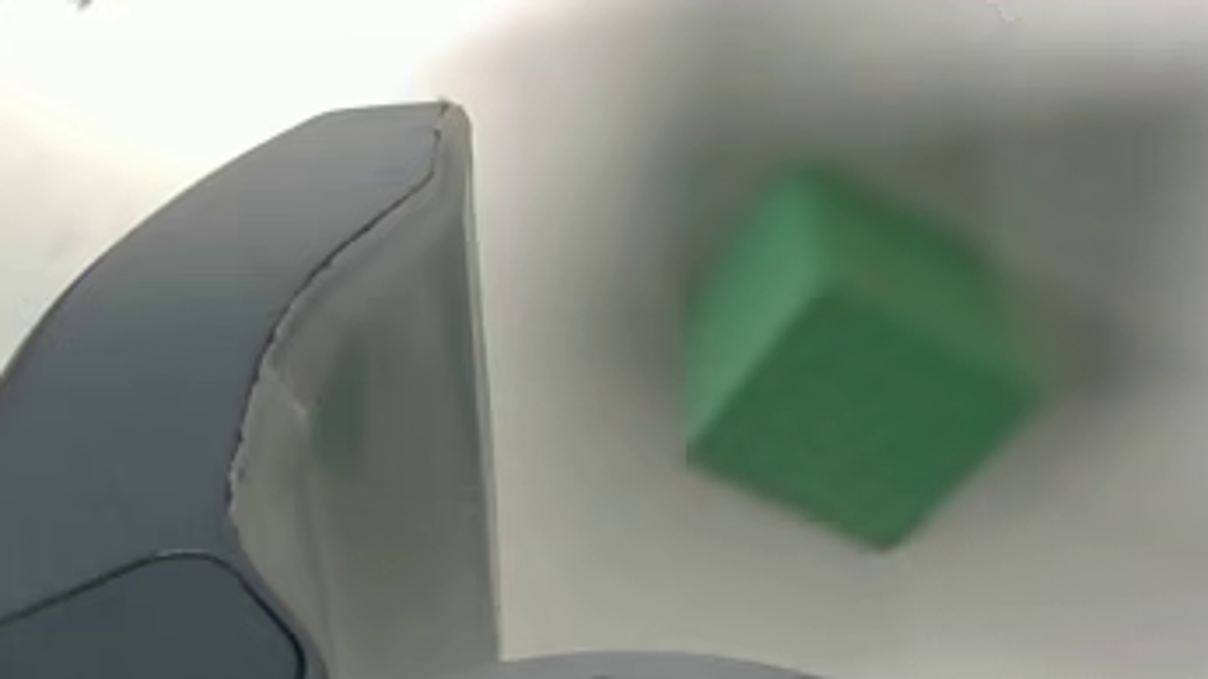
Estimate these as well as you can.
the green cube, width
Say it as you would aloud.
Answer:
six centimetres
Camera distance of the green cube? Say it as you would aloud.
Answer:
twenty centimetres
